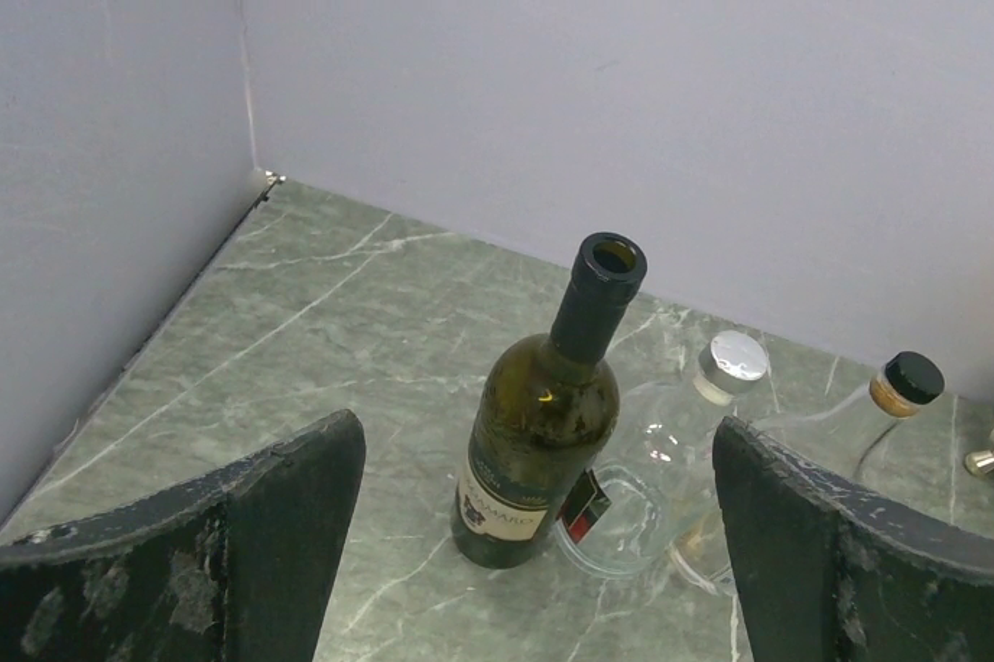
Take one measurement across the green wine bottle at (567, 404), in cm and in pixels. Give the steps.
True span: about 7.1 cm
Edges: (487, 381), (615, 419)
Apparent span = sqrt((615 - 487)^2 + (419 - 381)^2) = 134 px
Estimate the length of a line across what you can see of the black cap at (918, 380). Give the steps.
True span: about 2.7 cm
Edges: (895, 357), (935, 397)
Apparent span = sqrt((935 - 895)^2 + (397 - 357)^2) = 57 px
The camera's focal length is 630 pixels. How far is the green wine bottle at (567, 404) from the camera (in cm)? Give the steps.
Distance = focal length * true span / apparent span = 630 * 7.1 / 134 = 33.4 cm
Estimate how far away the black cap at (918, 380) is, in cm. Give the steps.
Distance = focal length * true span / apparent span = 630 * 2.7 / 57 = 29.8 cm
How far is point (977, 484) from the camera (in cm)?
63.1
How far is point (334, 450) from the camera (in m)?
0.129
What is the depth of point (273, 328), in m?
0.532
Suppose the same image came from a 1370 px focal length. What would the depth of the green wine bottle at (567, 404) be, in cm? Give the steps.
Distance = focal length * true span / apparent span = 1370 * 7.1 / 134 = 72.6 cm
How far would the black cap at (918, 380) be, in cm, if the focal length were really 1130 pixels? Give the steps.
Distance = focal length * true span / apparent span = 1130 * 2.7 / 57 = 53.5 cm
